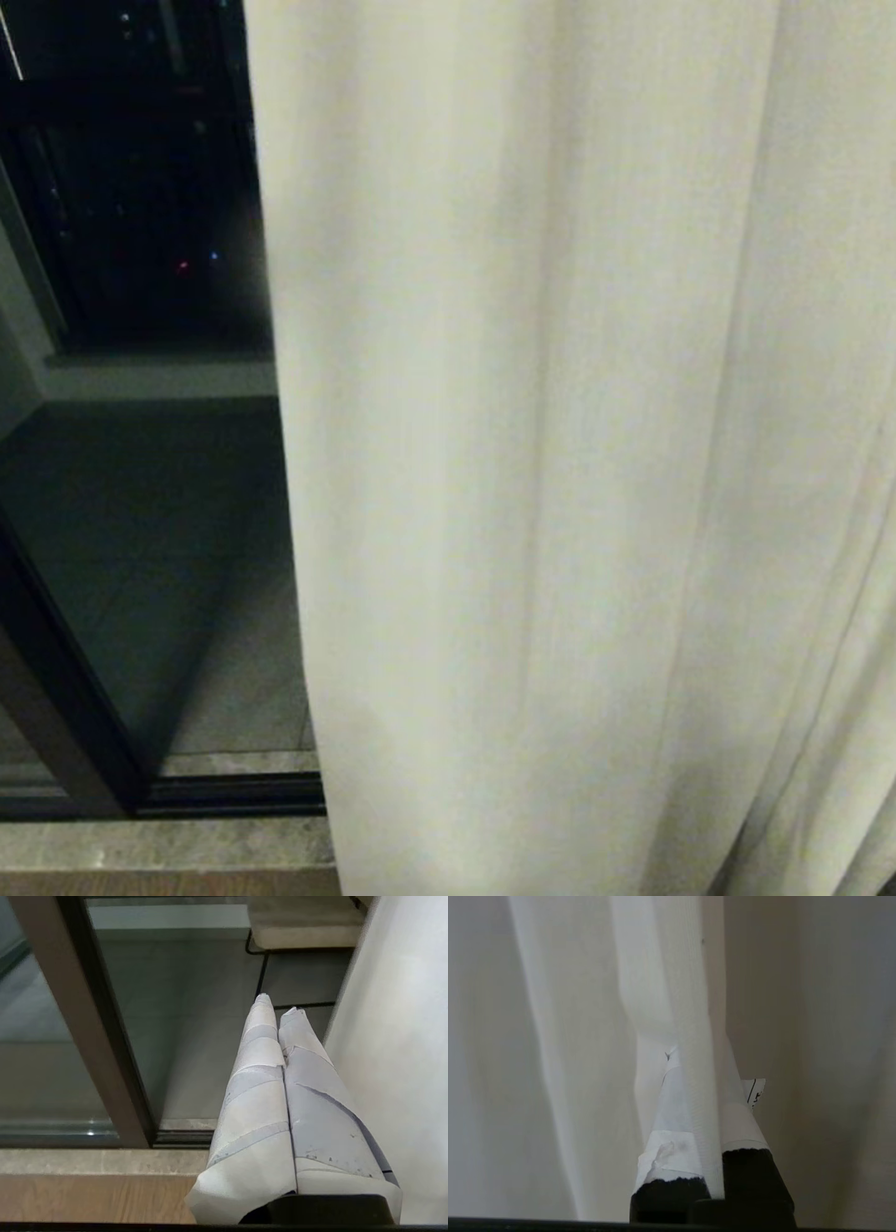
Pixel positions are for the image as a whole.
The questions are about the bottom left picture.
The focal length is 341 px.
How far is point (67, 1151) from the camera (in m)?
1.07
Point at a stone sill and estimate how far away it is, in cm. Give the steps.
Position in the image: (42, 1161)
Edges: (59, 1149), (59, 1175)
Apparent size = 1175 - 1149 = 26 px
Physical size ~ 8.2 cm
Depth = focal length * physical size / apparent size = 341 * 8.2 / 26 = 107.5 cm
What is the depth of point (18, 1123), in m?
1.11
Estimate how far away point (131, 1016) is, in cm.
161.0
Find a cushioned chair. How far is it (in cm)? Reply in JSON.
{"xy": [301, 917], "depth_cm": 150.7}
